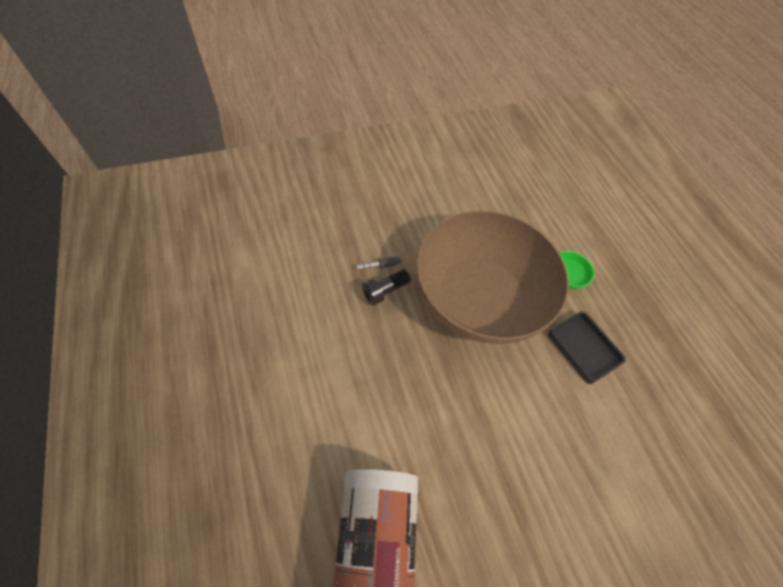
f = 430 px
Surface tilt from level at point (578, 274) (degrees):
0
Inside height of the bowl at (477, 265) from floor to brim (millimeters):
54
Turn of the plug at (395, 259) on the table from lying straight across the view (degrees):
14
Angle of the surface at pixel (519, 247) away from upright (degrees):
36
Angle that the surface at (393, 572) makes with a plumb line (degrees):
66
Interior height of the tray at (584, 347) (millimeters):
9
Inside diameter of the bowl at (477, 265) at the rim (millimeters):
171
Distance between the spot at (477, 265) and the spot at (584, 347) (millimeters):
163
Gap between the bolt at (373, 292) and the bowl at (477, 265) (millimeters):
15
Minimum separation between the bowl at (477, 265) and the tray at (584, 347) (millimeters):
21
